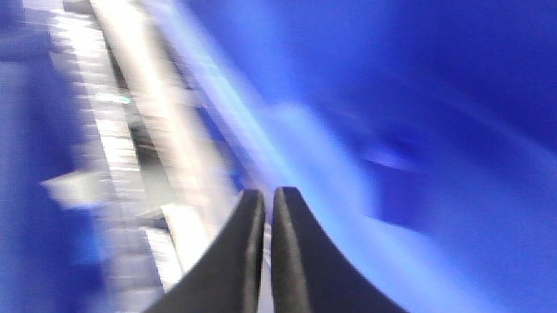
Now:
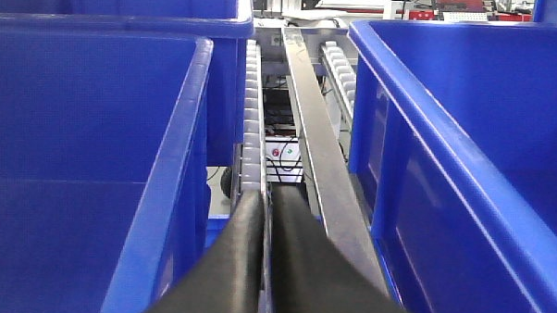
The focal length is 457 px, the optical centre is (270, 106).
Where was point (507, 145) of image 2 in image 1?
[332, 76]
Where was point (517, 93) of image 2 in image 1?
[329, 31]
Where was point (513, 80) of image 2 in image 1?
[322, 20]
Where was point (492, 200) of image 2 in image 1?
hidden
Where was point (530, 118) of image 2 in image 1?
[345, 48]
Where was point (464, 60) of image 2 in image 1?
[276, 13]
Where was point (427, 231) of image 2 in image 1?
hidden
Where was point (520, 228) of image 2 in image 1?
hidden
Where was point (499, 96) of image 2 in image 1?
[314, 37]
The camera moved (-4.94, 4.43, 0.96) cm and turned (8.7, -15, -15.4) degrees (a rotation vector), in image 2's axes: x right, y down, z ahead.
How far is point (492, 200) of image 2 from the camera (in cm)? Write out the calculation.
Match in image 1: hidden, so can't triangulate
Depth ≈ 19.9 cm
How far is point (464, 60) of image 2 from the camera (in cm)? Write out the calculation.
Match in image 1: (276, 13)
Lens distortion: small
Corrected for the turn = (276, 13) rotated by (-8.7, 15, 15.4) degrees = (413, 102)
Disparity in x = 413 - 464 = -51 px
Pixels from centre = 413 - 270 = 143 px
Depth = (focal length × move right - pixels from centre × move ahead) / disparity = (457 × (-4.94) - 143 × 0.96) / (-51) = (-2257.58 - 137.28) / (-51) = -2394.86 / (-51) = 47.0 cm
